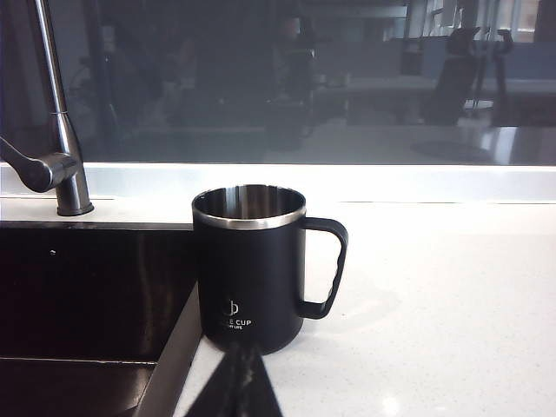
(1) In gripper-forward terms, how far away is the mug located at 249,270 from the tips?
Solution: 13.4 cm
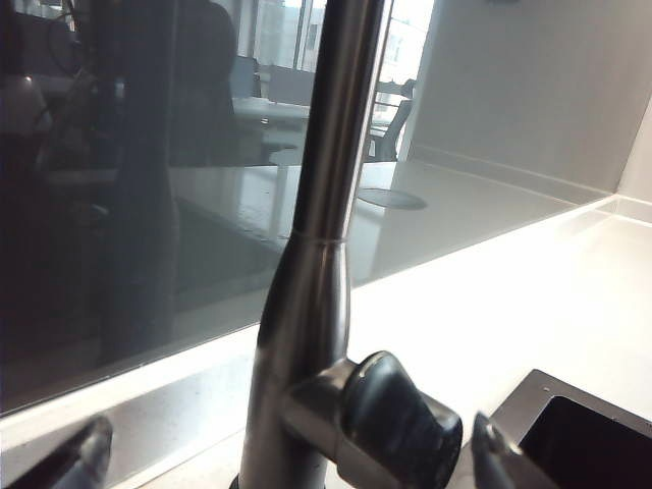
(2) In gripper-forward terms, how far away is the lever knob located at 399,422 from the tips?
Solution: 2.2 cm
